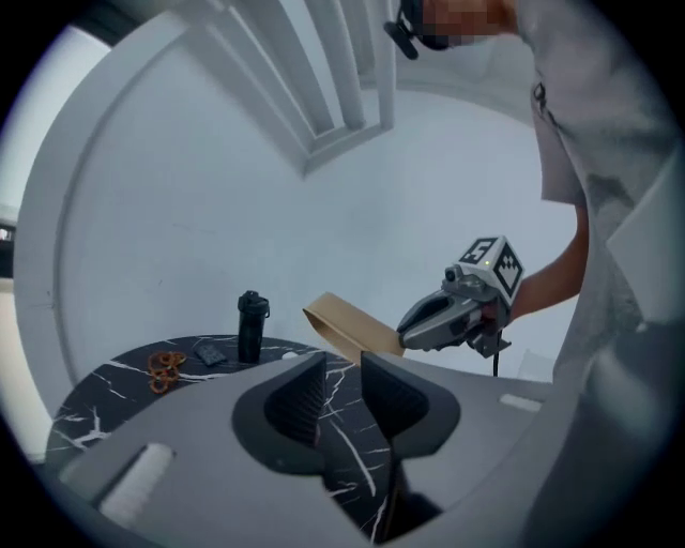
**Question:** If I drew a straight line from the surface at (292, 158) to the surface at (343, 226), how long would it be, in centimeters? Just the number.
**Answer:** 50.9

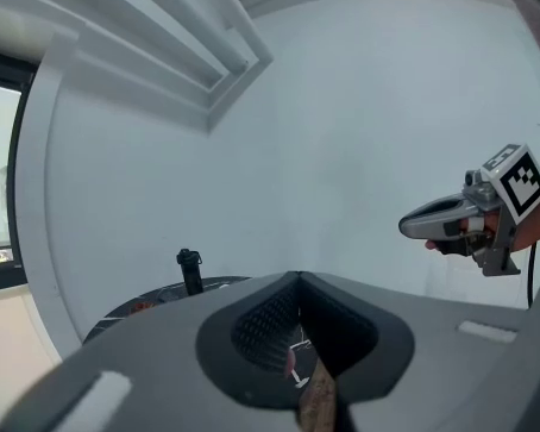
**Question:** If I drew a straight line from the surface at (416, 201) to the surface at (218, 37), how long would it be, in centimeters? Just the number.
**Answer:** 139.9

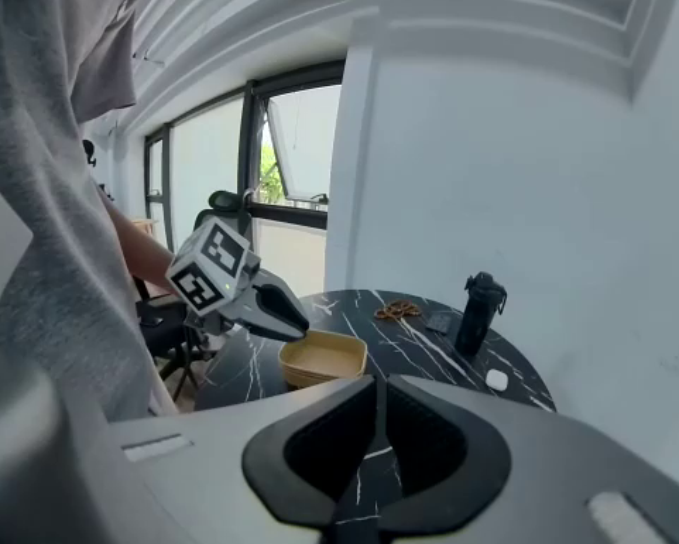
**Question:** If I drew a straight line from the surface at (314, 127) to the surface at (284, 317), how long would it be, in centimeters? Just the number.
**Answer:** 133.1

